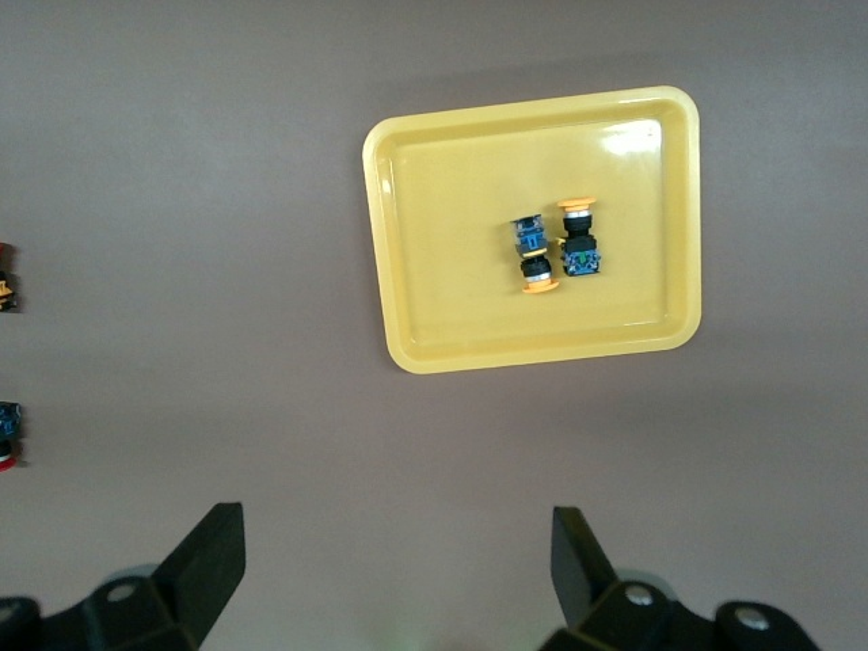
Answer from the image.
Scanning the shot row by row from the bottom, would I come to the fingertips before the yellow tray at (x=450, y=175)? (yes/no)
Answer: yes
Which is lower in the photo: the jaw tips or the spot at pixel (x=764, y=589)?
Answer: the spot at pixel (x=764, y=589)
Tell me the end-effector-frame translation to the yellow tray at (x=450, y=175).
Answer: right: 0.029 m; up: 0.174 m; forward: 0.413 m
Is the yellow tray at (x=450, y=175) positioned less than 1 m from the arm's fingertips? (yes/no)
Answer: yes
